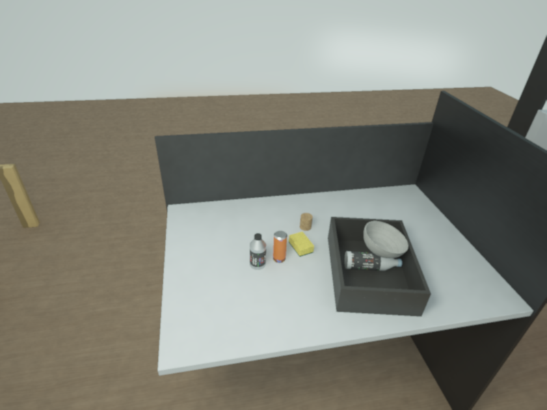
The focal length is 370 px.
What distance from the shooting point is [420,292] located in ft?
4.023

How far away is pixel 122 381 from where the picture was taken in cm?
192.4

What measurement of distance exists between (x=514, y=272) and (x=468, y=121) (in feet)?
2.123

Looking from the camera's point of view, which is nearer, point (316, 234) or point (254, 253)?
point (254, 253)

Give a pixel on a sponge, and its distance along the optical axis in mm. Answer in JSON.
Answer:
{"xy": [301, 244], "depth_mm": 1524}

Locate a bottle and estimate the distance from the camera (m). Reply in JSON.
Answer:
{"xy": [368, 262], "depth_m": 1.425}

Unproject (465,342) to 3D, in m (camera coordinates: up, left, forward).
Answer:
(-0.643, -0.895, 1.716)

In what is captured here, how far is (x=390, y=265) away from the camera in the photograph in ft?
4.703

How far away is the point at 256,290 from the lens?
136.6 centimetres

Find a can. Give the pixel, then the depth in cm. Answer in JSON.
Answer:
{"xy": [279, 247], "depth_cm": 143.0}

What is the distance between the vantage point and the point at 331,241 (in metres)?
1.487

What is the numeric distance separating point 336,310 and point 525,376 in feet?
4.857

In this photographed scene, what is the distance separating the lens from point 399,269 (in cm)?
147.6

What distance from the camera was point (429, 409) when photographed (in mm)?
1858

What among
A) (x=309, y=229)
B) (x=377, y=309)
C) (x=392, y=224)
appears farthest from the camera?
(x=309, y=229)

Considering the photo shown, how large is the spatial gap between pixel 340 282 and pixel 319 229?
448mm

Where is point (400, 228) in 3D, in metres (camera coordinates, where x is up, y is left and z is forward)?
(-0.098, -0.527, 1.528)

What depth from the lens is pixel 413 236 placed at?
5.415 feet

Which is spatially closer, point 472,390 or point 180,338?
point 180,338

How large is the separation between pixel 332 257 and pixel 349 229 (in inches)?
7.30
